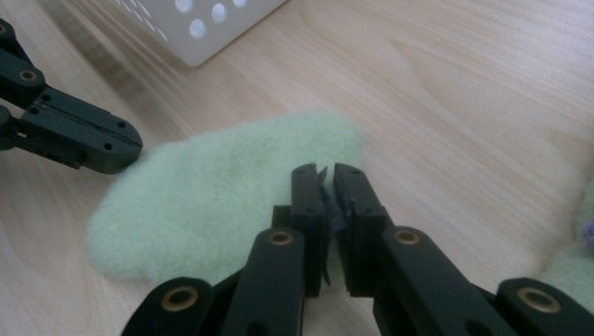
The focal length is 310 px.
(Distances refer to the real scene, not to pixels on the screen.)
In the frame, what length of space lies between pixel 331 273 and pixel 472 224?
0.201 ft

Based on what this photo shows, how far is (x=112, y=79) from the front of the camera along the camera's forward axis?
0.190 m

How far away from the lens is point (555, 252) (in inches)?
4.21

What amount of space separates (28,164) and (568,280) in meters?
0.252

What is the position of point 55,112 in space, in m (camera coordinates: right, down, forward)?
(-0.099, -0.023, 0.125)

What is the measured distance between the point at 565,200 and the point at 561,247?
1.9 cm

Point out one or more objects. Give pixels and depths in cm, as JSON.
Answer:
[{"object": "mitten", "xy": [216, 189], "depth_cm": 10.5}]

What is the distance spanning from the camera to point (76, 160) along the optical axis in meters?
0.130

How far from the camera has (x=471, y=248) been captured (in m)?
0.112

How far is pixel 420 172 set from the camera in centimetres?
12.9

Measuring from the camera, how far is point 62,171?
0.530 feet

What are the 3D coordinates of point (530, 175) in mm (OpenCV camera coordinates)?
(94, 3, 121)

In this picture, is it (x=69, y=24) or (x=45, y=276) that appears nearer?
(x=45, y=276)

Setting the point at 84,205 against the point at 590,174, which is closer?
the point at 590,174

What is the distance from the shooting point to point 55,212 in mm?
150

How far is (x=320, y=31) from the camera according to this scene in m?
0.179

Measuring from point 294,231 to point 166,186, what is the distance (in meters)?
0.065

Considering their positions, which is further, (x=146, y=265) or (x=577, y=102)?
(x=577, y=102)
